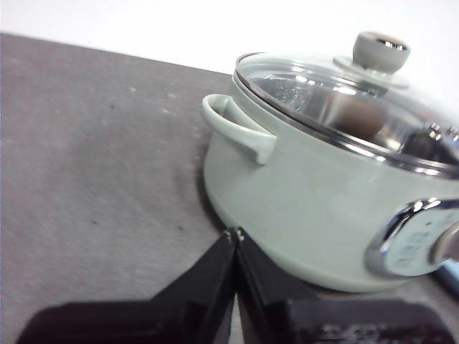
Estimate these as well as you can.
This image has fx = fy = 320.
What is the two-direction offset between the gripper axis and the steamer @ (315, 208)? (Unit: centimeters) Right 5.7 cm, down 3.2 cm.
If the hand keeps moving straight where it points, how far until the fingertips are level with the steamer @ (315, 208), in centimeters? About 9.0 cm.
